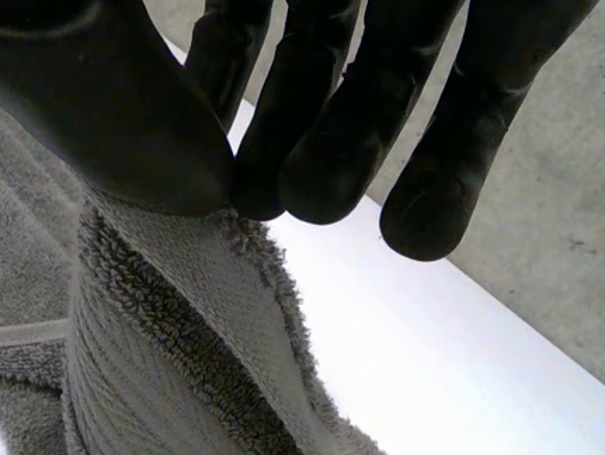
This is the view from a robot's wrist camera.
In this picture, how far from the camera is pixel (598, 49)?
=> about 24.0 inches
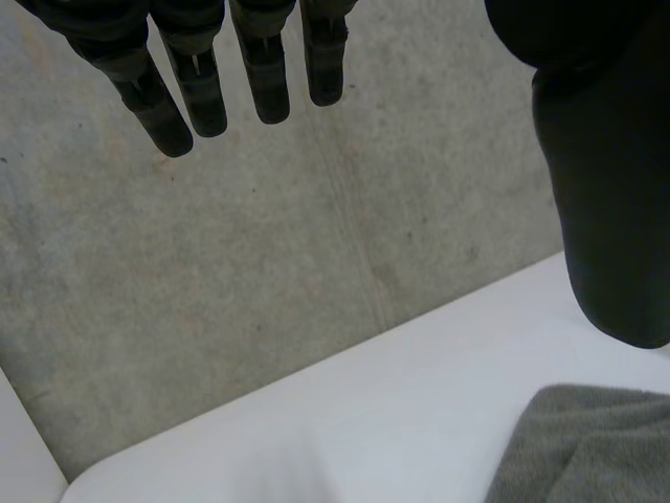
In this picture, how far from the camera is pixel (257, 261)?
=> about 26.4 inches
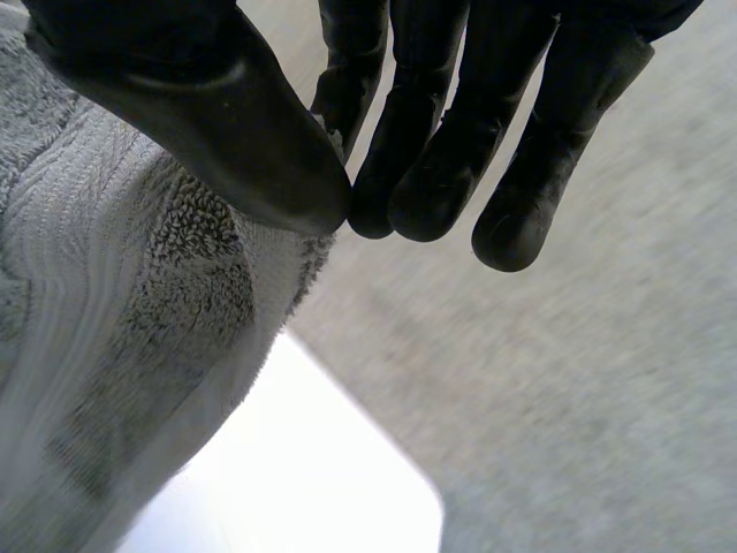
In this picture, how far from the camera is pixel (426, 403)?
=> about 29.4 inches
